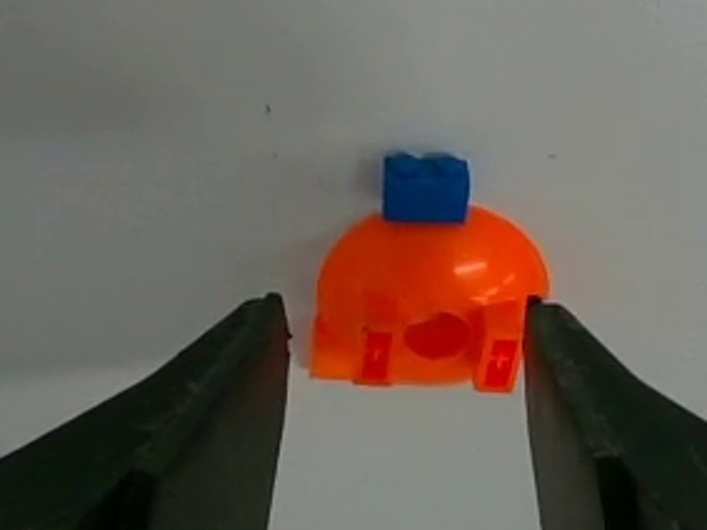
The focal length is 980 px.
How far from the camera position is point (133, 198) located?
18.8cm

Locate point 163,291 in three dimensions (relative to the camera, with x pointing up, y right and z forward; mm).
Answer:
(-5, -38, 202)

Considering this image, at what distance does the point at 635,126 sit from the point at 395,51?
47mm

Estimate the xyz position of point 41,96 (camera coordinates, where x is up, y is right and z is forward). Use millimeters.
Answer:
(30, -54, 174)

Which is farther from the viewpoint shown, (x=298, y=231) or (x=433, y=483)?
(x=433, y=483)

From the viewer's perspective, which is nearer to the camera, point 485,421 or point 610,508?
point 610,508

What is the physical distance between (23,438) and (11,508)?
165 mm

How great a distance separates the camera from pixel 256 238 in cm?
19.3

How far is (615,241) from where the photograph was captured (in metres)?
0.192

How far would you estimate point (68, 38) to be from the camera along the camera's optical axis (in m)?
0.167

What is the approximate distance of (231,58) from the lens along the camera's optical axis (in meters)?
0.169

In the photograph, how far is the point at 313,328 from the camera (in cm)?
19.7

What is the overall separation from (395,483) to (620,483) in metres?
0.166

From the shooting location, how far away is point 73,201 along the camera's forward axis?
18.9 centimetres

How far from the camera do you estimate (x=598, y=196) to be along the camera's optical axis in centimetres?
18.5

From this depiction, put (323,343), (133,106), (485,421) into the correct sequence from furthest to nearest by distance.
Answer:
(485,421) > (323,343) > (133,106)

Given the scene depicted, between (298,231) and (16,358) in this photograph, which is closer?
(298,231)

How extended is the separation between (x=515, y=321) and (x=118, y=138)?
0.267ft

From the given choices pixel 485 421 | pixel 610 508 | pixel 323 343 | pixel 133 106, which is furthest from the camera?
pixel 485 421

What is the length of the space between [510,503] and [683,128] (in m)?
0.111

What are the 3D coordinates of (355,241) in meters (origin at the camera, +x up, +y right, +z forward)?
(0.005, 0.001, 0.190)

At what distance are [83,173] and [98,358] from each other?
0.048 metres

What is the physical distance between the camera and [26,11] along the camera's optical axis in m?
0.164
